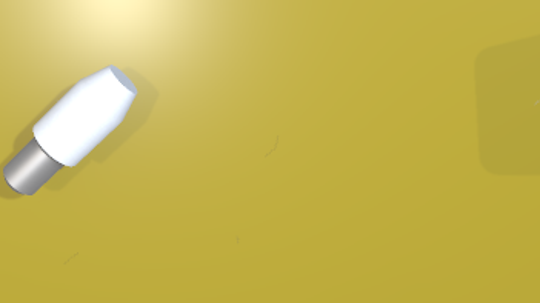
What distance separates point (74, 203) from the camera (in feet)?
0.44

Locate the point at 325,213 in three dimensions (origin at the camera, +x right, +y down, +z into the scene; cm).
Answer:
(1.4, 1.6, 14.2)

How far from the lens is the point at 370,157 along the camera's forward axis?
138 millimetres

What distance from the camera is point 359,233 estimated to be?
144 millimetres

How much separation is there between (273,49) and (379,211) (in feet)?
0.16

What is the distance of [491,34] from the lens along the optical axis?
0.431 feet

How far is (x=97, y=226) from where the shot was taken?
13.7 cm

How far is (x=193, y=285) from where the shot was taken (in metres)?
0.14

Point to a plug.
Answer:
(71,128)

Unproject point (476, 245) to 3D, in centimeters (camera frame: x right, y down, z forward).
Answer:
(5.2, 2.4, 14.8)

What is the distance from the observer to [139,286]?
14.4 cm

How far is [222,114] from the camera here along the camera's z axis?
0.13 metres
